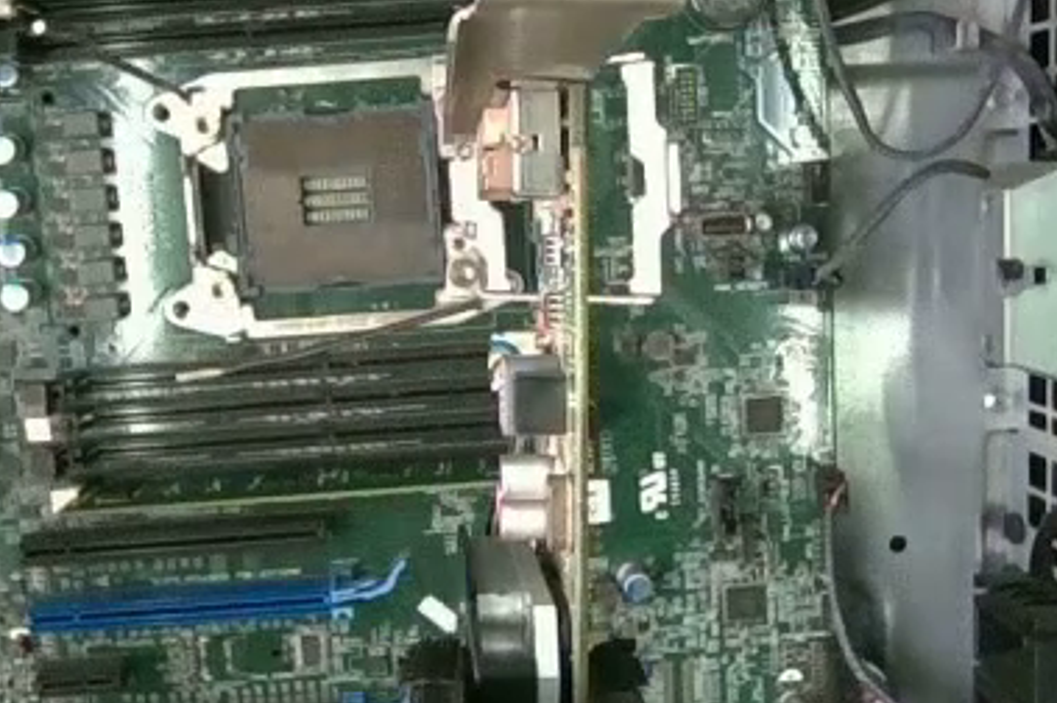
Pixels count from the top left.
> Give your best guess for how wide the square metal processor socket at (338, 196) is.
2.2 inches
